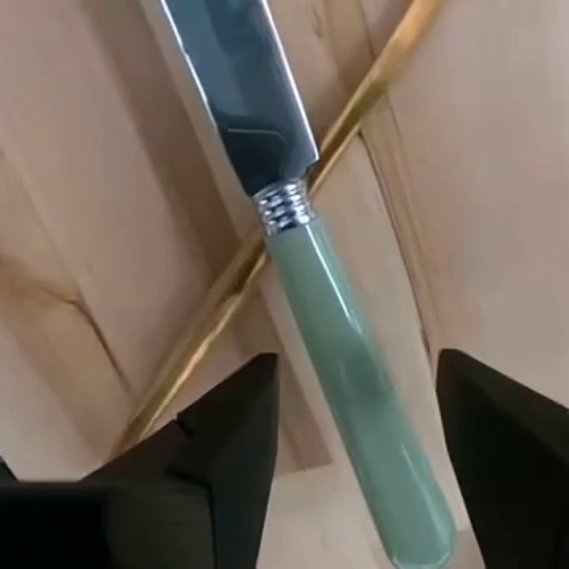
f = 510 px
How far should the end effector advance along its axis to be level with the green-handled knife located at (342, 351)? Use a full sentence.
In the pointing direction, the distance still to close between the jaws and the green-handled knife located at (342, 351) is 0.6 centimetres.
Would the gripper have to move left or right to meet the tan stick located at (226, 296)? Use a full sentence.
To center on the tan stick located at (226, 296), the arm must translate left.
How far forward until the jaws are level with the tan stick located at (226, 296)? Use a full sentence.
Looking down the gripper's axis, the fingertips are behind the tan stick located at (226, 296) by 2.7 centimetres.
